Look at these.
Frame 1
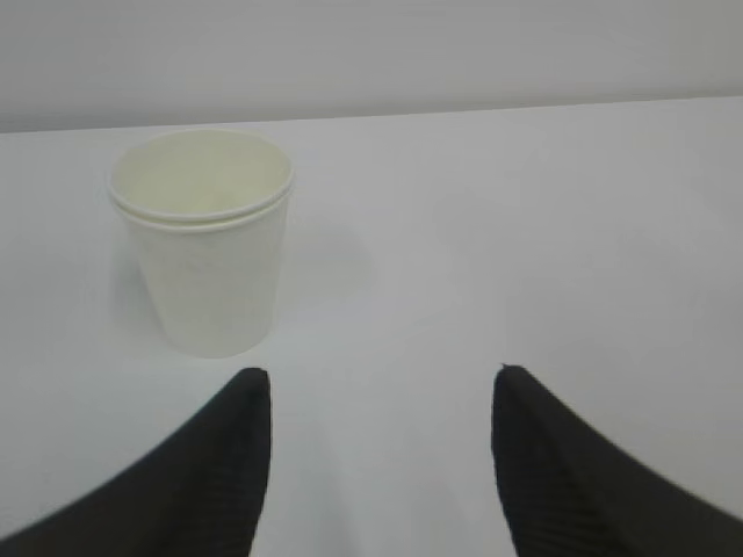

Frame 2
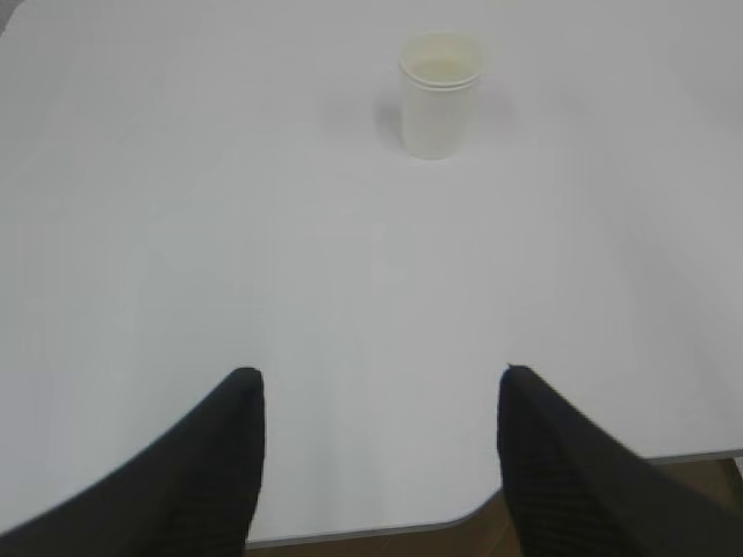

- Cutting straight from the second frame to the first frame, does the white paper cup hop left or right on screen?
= left
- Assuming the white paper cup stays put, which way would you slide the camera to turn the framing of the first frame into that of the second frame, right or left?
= left
